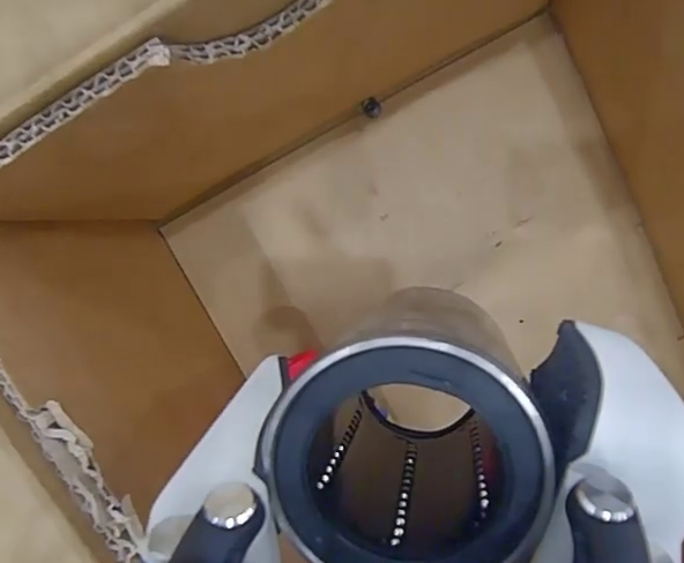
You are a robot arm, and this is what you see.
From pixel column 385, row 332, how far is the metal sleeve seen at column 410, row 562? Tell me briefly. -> Roughly 4.1 centimetres in a straight line.
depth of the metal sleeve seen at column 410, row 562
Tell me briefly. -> Around 9.1 centimetres.
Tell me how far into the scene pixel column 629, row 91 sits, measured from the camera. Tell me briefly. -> 22.6 centimetres or so.
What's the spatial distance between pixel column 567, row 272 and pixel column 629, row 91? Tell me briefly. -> Somewhere around 8.9 centimetres.
